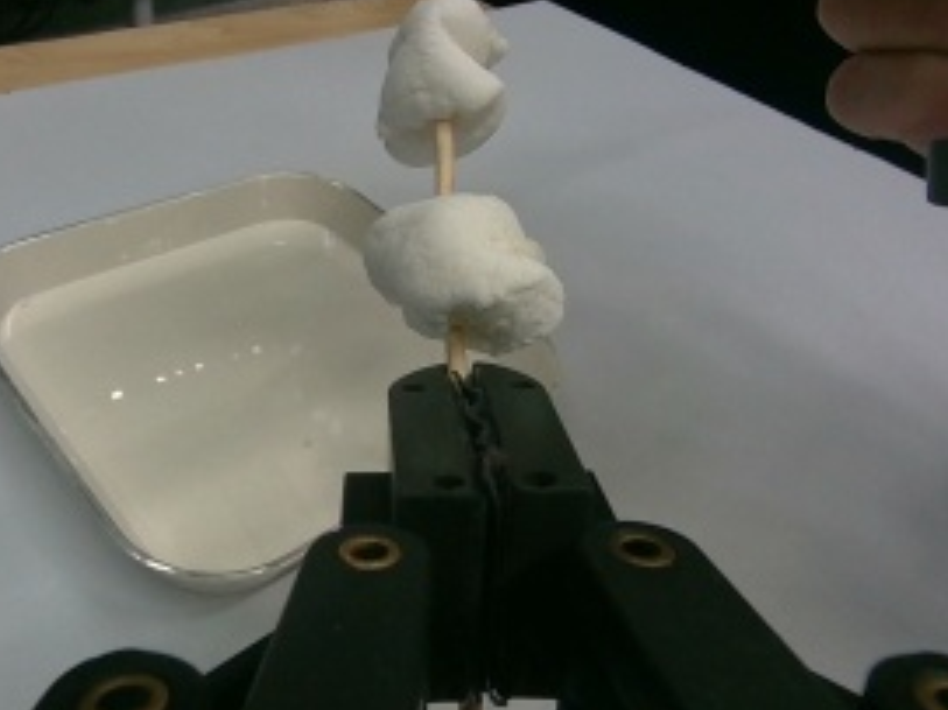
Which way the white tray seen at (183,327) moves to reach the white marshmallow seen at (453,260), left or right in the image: right.
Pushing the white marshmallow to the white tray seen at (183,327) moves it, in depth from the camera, farther
